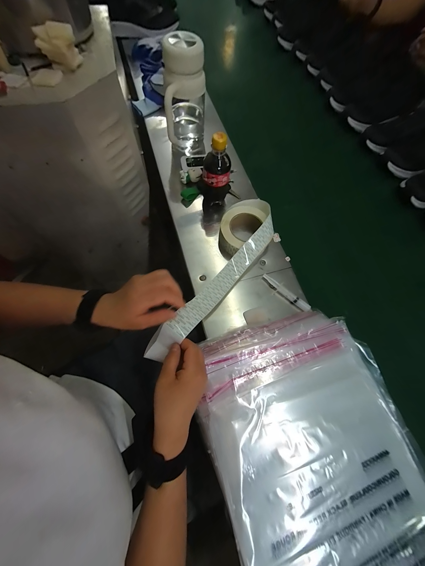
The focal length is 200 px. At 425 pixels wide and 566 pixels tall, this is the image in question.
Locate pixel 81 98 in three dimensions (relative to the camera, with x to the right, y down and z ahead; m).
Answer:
(-0.249, -0.353, 0.376)

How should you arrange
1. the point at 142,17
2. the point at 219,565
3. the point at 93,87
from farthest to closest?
the point at 142,17, the point at 219,565, the point at 93,87

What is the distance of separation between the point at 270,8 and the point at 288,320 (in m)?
1.508

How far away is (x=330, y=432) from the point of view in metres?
0.306

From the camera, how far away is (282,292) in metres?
0.437

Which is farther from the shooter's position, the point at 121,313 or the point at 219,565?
the point at 219,565

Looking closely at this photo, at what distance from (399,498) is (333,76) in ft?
3.865

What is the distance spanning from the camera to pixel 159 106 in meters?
0.633

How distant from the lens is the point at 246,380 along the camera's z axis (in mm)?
328

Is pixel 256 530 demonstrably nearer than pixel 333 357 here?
Yes

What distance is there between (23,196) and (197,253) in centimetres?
50.2

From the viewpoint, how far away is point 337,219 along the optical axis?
0.562 metres

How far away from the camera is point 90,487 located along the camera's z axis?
0.184 m

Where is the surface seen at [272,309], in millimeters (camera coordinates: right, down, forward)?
(131, 58, 428)

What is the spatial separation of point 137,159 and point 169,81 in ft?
0.658

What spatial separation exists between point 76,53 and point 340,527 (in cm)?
91.0

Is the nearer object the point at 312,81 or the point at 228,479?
the point at 228,479

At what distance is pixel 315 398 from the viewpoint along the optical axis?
327 mm

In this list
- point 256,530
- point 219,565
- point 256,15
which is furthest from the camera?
point 256,15

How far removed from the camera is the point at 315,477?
0.925ft

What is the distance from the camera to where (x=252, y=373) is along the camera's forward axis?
33.3 cm

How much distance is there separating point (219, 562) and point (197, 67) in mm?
1165

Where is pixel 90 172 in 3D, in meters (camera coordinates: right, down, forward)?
(-0.305, -0.276, 0.492)
